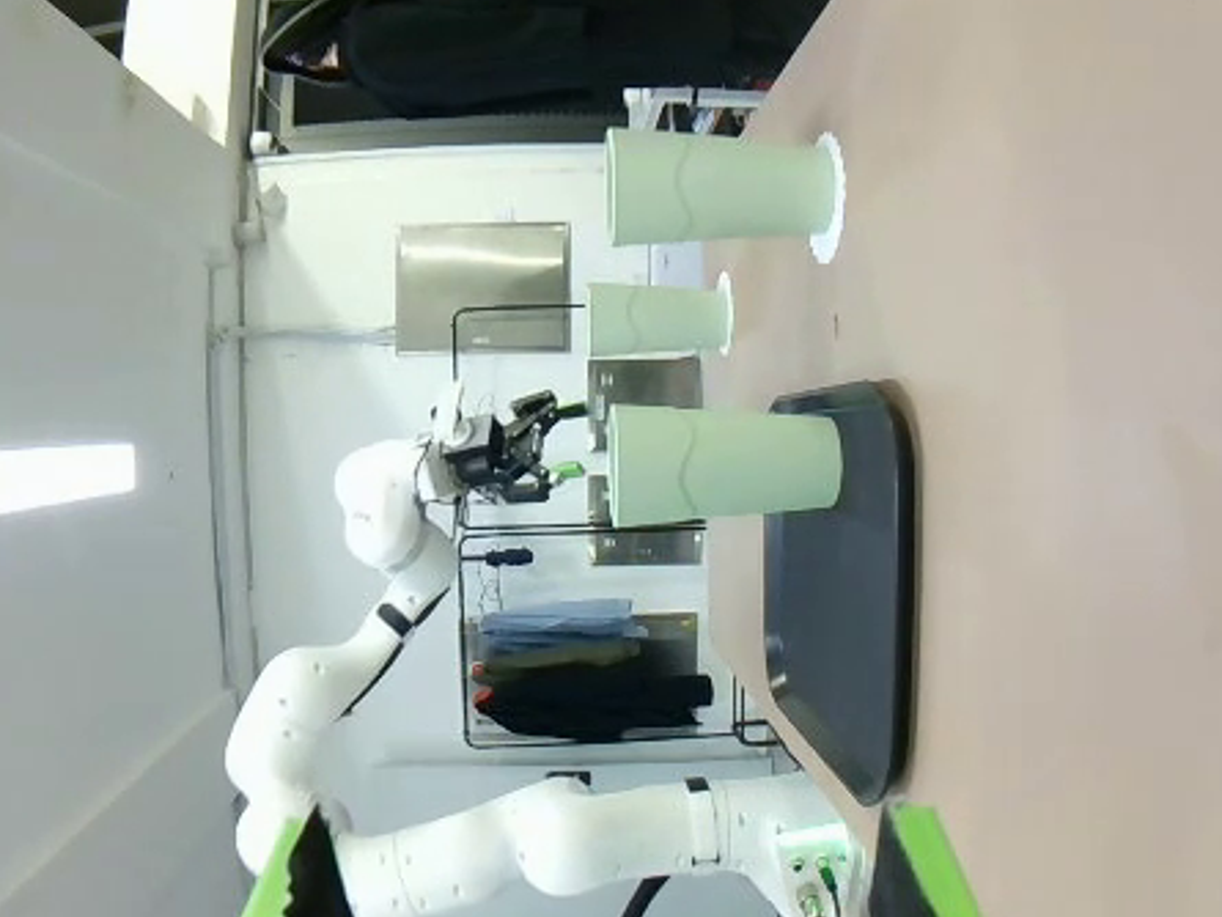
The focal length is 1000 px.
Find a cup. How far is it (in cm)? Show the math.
Pixel: (687, 465)
Edges: (726, 413), (726, 514)
Apparent size = 514 − 413 = 101 px
Actual size ≈ 6.9 cm
Depth = focal length × actual size ÷ apparent size = 1000 × 6.9 ÷ 101 = 68.3 cm
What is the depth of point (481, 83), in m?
2.28
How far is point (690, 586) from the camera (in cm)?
439.3
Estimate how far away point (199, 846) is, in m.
3.84
